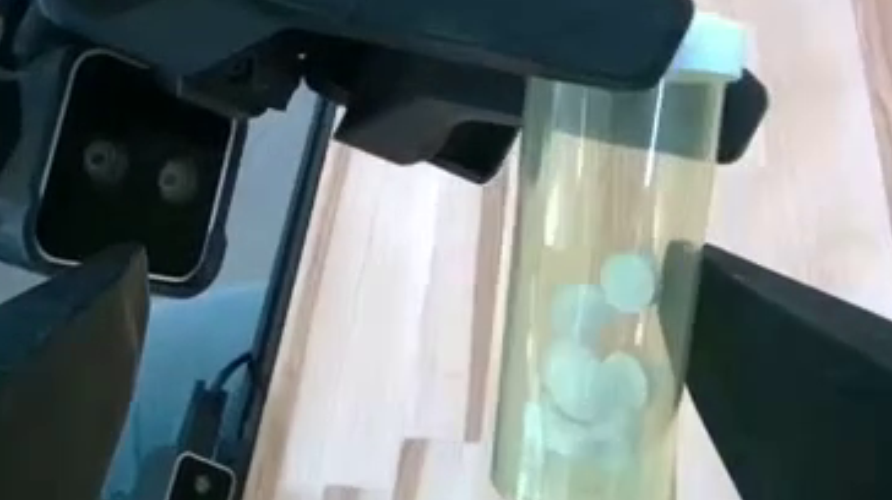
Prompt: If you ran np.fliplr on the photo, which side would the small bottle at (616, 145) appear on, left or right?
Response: left

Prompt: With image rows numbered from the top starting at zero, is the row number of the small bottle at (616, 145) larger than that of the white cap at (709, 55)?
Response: yes

